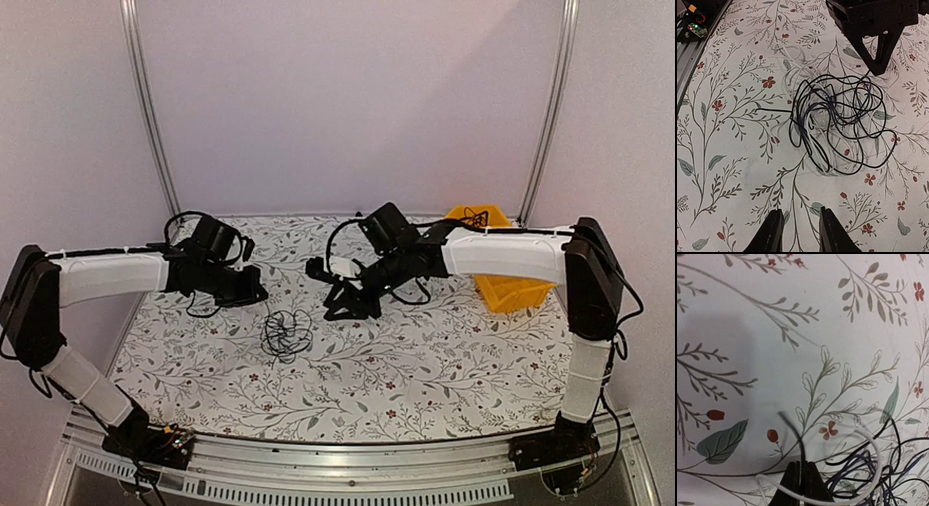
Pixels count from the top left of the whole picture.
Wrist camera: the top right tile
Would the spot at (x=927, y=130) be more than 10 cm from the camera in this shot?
yes
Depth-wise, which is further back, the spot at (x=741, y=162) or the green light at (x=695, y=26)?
the green light at (x=695, y=26)
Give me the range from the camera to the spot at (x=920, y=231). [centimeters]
16 cm
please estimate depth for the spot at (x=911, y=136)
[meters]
0.21 m
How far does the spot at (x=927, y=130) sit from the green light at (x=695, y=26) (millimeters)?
428 mm
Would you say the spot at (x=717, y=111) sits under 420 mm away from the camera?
yes
